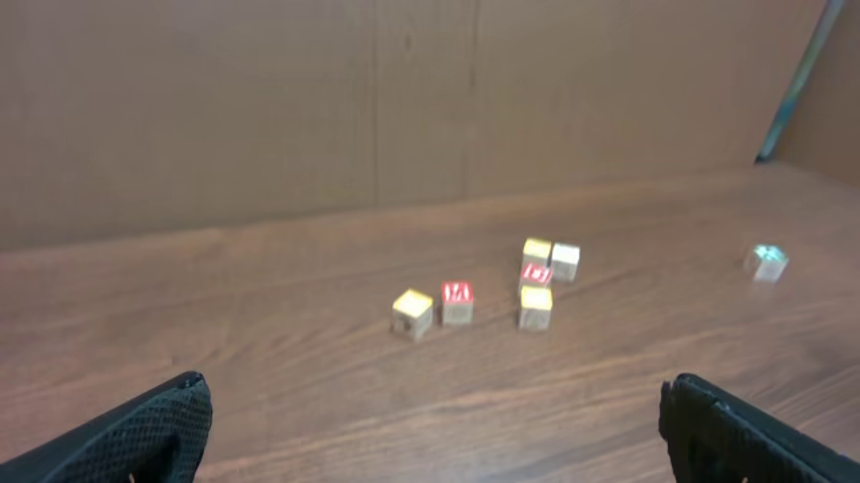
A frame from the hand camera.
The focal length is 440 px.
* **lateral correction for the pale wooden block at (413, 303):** left
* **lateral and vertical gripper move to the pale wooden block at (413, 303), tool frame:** 1.8 centimetres left, 17.4 centimetres down
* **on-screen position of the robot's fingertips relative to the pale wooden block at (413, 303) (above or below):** below
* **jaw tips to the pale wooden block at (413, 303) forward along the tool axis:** 29.3 centimetres
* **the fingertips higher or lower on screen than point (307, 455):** higher
